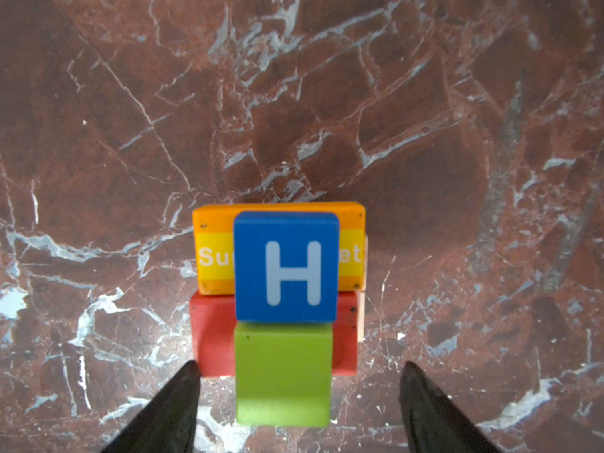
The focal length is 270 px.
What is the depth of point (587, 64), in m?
0.12
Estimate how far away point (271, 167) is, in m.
0.13
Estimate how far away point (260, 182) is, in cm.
13.2
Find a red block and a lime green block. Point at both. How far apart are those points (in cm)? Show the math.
Red block: at (212, 309), depth ≈ 9.5 cm
Lime green block: at (284, 354), depth ≈ 8.1 cm
Offset in the image plane ≈ 2.7 cm
Depth offset = 9.5 − 8.1 = 1.4 cm
Distance = √(offset in the image plane² + depth offset²) = √(2.7² + 1.4²) = 3.0 cm
